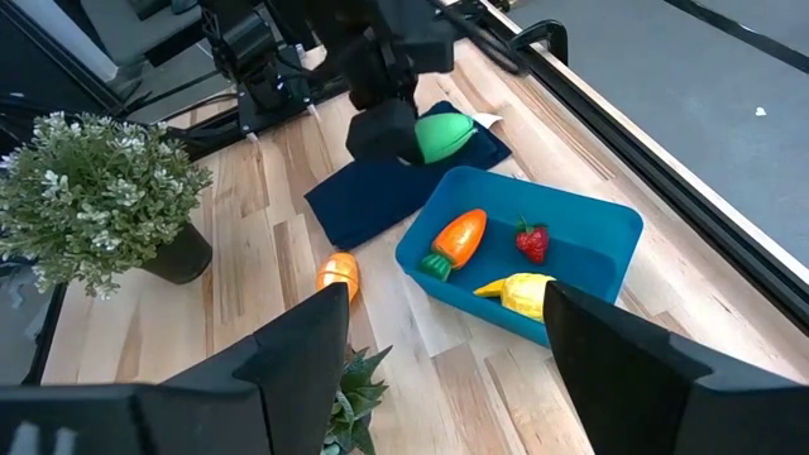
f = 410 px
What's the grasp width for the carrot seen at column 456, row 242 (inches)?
Around 1.5 in across.
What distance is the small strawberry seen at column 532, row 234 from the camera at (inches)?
That's 15.4 in.
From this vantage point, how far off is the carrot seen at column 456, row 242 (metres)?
I'd estimate 0.403 m.
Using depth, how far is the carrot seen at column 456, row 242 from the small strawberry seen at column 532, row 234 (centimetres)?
~7.2 cm
